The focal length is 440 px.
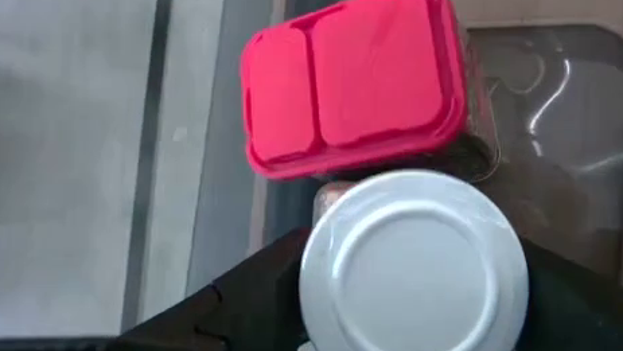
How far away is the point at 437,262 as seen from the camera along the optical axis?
8.3cm

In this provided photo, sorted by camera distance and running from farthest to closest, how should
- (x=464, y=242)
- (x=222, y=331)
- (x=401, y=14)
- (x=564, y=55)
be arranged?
(x=564, y=55) → (x=401, y=14) → (x=464, y=242) → (x=222, y=331)

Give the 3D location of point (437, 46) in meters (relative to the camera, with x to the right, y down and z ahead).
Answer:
(0.031, -0.032, 0.104)

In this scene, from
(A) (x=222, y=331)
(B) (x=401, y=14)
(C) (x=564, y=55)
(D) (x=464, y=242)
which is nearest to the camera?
(A) (x=222, y=331)

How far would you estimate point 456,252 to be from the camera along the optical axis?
83mm

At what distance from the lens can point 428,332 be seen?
0.082 m

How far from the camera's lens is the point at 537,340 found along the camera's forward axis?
8.0cm

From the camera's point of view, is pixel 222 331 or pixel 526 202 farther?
pixel 526 202

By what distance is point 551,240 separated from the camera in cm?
15.9

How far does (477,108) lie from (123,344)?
0.351 ft

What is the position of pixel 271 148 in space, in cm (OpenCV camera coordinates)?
(-1.1, -0.7, 12.2)

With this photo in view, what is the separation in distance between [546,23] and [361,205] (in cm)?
13.4

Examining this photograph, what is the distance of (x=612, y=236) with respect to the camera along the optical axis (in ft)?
0.488

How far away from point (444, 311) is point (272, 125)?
0.067 meters

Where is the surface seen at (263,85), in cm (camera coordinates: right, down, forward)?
(-1.3, -2.5, 12.5)

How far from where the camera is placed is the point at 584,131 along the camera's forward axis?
0.156 metres

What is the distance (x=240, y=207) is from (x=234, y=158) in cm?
2.7

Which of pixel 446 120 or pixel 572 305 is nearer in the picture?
pixel 572 305

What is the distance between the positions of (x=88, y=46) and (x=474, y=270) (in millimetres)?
1327

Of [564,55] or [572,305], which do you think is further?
[564,55]

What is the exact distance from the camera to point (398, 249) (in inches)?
3.33

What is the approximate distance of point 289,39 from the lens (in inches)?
4.79

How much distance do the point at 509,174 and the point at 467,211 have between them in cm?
10.0
